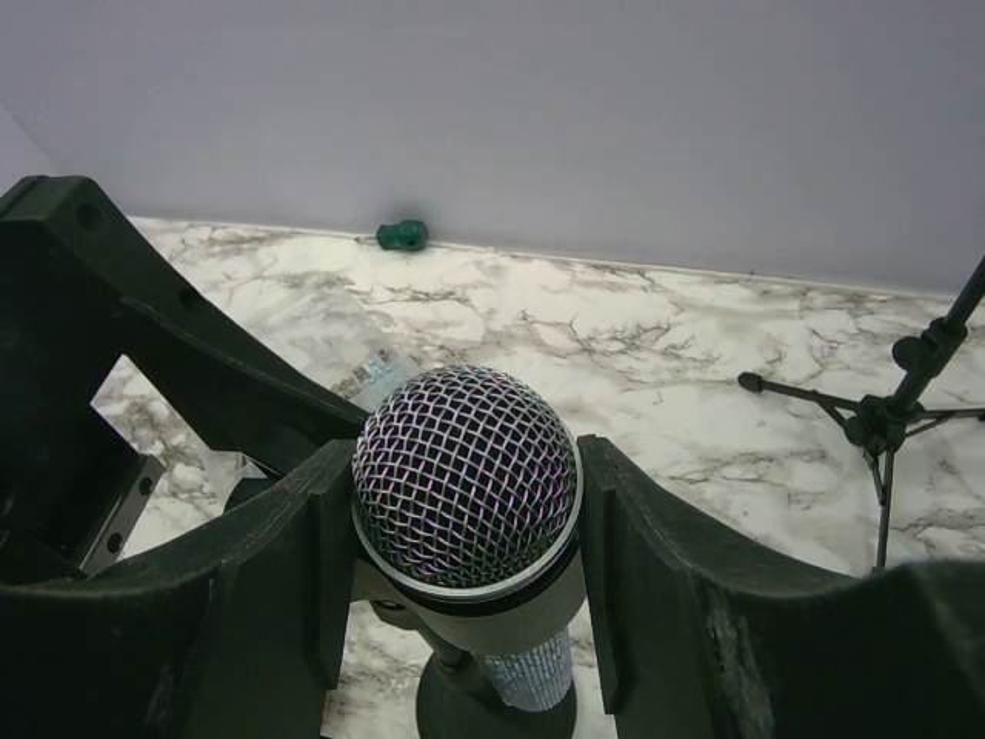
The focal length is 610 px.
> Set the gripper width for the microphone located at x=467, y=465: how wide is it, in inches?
1.6 in
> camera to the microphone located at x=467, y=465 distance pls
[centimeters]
11.1 cm
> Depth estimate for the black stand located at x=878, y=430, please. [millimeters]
424 mm
